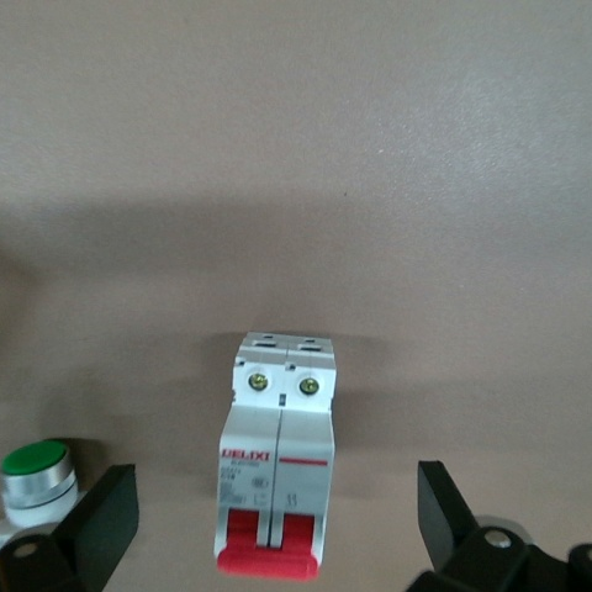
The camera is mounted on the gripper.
(1) Is the circuit breaker seen at (276, 449) less than 2.8 centimeters from where the fingers end?
Solution: yes
